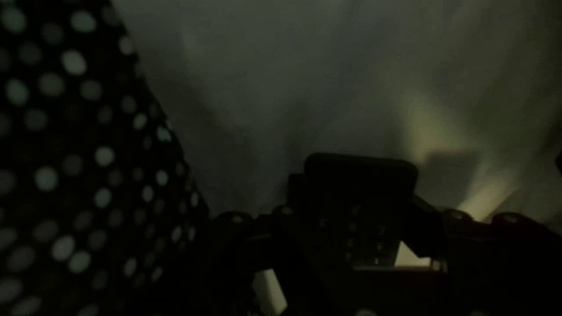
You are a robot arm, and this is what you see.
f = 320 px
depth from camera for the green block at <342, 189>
There isn't a green block in this view.

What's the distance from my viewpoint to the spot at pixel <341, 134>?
about 0.158 meters

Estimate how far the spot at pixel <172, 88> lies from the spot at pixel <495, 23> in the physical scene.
about 0.142 meters

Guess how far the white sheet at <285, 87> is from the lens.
about 0.151 meters

